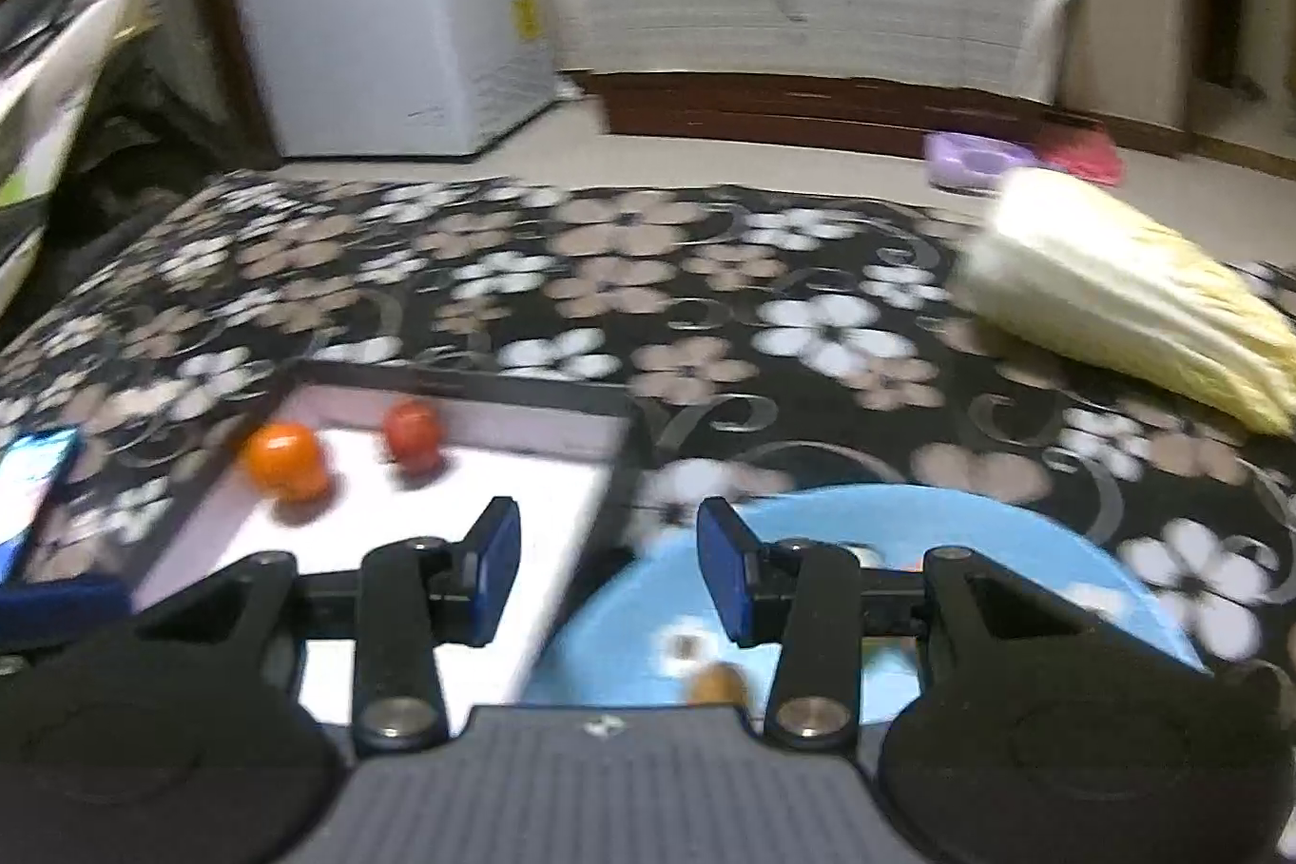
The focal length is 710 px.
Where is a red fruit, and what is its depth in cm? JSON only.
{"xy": [412, 430], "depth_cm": 29.2}
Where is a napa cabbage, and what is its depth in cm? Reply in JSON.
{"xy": [1130, 299], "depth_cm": 25.7}
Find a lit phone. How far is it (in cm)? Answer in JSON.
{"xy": [17, 499], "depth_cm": 30.3}
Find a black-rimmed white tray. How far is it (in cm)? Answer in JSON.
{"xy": [464, 390], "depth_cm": 30.0}
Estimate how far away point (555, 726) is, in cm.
5.4
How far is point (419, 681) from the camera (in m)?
0.062
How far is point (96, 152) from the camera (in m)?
1.040
